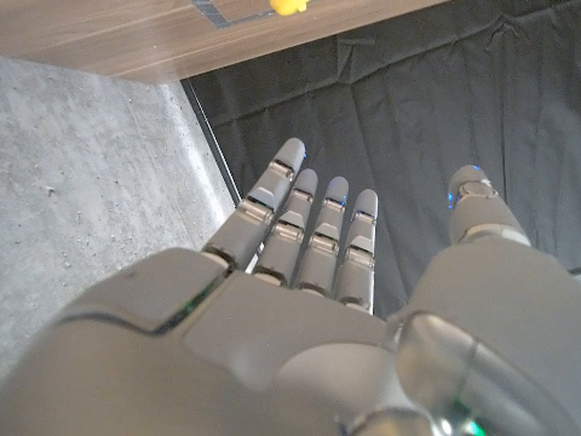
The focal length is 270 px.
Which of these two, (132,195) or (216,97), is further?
(216,97)

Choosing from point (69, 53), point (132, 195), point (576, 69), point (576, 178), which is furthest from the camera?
point (576, 178)

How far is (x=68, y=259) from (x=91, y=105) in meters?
0.23

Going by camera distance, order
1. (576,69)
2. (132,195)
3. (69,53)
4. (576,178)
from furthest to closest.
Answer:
1. (576,178)
2. (576,69)
3. (132,195)
4. (69,53)

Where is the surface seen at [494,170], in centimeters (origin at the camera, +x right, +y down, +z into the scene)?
(59.9, -13.1, 70.9)

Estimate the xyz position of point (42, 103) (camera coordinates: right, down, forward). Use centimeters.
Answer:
(-29.3, -12.7, 38.3)

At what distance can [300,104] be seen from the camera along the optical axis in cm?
70.1

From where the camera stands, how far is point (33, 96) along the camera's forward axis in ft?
1.23

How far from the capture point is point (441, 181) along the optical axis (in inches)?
28.91

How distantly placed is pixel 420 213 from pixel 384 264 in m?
0.19

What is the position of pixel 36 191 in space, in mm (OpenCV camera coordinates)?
(-271, -25, 344)

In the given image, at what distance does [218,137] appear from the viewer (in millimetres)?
749

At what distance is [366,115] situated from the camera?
0.70 metres

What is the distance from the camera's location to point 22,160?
1.114ft

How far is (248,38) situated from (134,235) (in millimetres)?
362

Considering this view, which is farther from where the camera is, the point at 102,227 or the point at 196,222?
the point at 196,222

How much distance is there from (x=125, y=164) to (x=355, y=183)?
0.53 m

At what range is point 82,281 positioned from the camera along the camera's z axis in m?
0.36

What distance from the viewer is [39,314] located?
0.31m

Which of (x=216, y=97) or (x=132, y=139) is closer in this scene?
(x=132, y=139)

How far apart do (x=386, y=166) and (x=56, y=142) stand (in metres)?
0.66

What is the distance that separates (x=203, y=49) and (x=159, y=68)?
4.10 inches

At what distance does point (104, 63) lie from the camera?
0.45m
